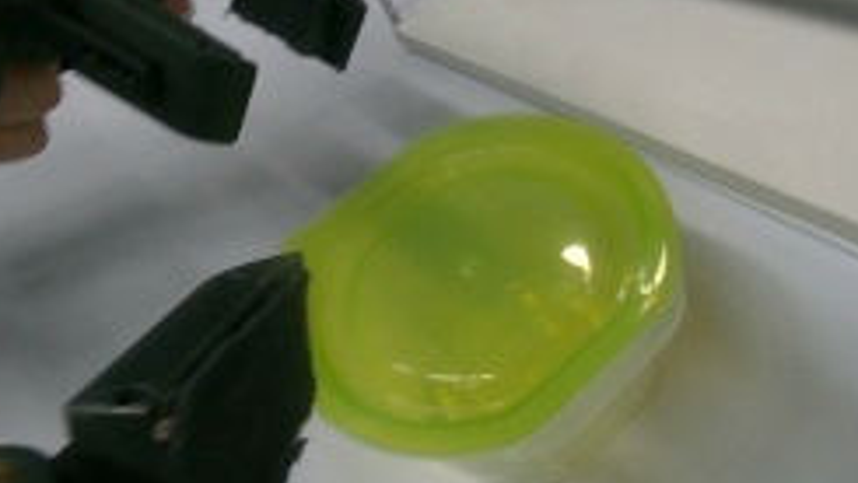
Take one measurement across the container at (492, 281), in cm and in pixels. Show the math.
Actual span ≈ 10.5 cm
Edges: (461, 125), (530, 479)
Span in the image = √((530 − 461)² + (479 − 125)²) = 361 px
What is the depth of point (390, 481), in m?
0.233
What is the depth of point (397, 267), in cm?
20.7
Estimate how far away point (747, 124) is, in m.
0.260
